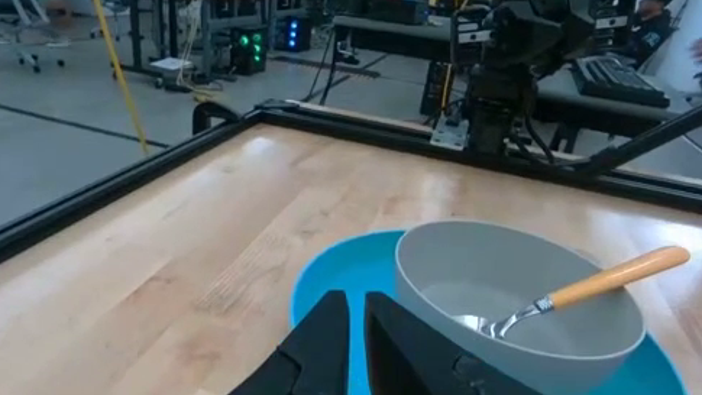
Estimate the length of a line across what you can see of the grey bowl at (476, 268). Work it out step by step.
Actual size ≈ 15.7 cm
Edge pixels: (406, 234), (622, 361)
Size in pixels = √((622 − 406)² + (361 − 234)²) = 251 px
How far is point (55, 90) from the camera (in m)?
3.797
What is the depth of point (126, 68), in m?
4.503
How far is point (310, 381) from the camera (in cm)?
6.5
